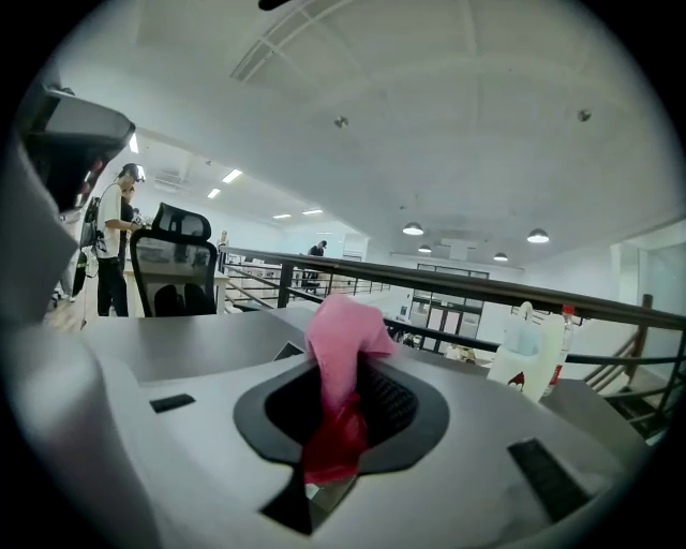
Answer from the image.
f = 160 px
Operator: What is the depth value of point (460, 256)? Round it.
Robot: 5.4 m
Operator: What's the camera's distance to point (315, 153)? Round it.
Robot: 2.8 m
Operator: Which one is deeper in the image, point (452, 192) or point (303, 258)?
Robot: point (452, 192)
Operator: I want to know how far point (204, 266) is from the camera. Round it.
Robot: 0.8 m
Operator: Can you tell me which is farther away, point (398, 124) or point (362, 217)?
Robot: point (362, 217)
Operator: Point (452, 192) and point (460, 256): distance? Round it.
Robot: 2.9 m
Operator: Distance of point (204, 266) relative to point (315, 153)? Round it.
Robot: 3.1 m
